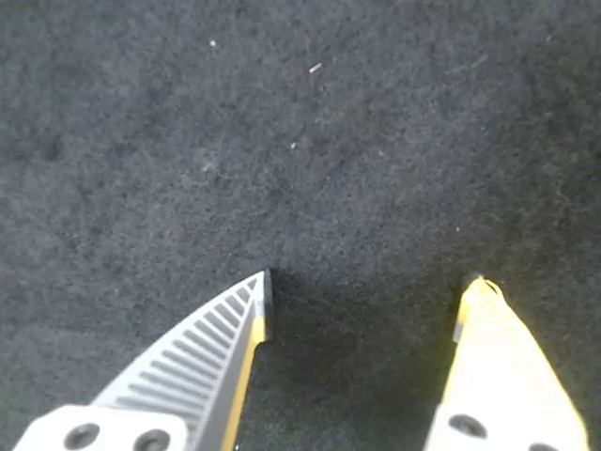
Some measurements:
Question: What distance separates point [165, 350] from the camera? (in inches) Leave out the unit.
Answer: 3.7

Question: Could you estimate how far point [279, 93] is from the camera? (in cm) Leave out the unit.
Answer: 11.5

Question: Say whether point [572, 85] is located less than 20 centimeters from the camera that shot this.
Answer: yes

